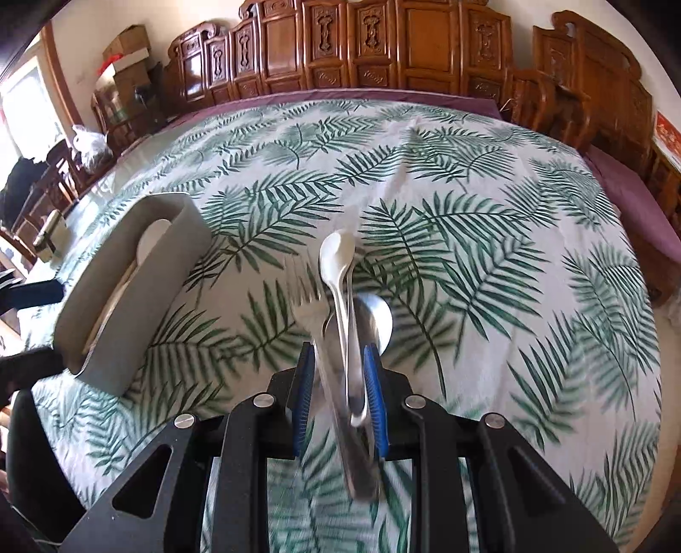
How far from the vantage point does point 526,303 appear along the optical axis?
6.68 inches

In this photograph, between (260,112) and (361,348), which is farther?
(260,112)

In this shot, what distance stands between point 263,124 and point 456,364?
0.530 metres

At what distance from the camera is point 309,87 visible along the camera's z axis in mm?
1000

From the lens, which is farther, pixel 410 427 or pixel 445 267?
pixel 445 267

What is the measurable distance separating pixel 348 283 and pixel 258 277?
3.23 inches

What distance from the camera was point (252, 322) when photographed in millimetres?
191

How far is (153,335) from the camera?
0.194 m

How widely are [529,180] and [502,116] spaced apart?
2.244 feet

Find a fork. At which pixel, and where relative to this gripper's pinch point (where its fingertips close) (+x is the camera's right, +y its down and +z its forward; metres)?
(308,312), offset (-0.023, -0.018, 0.061)

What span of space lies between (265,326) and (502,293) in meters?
0.185

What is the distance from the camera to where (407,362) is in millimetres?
161

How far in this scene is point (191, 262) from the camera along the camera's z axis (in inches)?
9.01

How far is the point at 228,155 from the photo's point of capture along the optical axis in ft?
1.233

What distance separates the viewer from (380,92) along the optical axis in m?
0.808

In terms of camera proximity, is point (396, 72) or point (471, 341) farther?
point (396, 72)

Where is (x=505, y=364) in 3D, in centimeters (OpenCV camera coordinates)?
(11.4, 5.3, 14.8)

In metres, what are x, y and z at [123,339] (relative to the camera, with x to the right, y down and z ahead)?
(-0.176, 0.043, 0.158)

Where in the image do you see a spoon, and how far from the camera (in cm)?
(336, 255), 19.1 cm
